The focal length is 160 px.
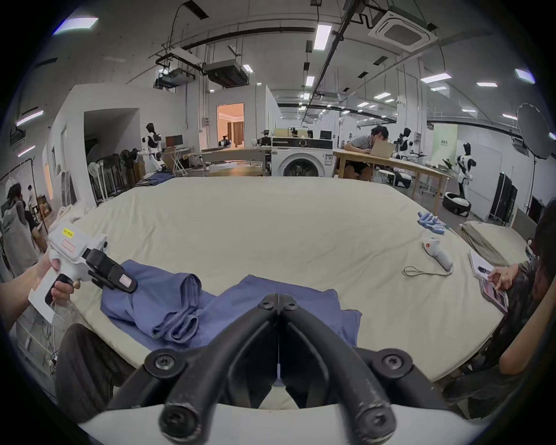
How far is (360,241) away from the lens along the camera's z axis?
40.9 cm

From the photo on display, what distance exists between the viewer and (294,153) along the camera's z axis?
1.454 meters

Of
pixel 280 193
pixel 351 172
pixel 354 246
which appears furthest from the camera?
pixel 351 172

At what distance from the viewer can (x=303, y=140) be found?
138.6 cm

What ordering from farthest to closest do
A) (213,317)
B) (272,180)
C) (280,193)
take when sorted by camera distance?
(272,180) → (280,193) → (213,317)

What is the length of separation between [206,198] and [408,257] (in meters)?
0.784

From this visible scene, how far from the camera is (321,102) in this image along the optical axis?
633.4 centimetres

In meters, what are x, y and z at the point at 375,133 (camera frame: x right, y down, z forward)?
(1.260, -1.151, 1.695)

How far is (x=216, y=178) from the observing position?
1.082 meters

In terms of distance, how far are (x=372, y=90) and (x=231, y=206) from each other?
888.6cm

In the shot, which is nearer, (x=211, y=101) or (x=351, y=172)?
(x=351, y=172)

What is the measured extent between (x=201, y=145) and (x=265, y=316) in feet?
22.094

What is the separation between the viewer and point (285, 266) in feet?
1.080

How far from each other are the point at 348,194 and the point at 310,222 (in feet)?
1.327

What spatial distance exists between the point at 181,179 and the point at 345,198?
3.690ft

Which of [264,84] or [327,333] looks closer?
[327,333]

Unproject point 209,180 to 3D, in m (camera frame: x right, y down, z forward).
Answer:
(-0.466, -0.285, 1.037)

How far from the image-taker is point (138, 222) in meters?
0.478

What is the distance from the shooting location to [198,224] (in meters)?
0.483

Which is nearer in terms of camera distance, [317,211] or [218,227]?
[218,227]

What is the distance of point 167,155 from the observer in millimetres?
3710

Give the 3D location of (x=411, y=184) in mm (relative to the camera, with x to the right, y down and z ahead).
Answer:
(3605, -1011, 3416)

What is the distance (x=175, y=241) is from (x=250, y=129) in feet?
21.061
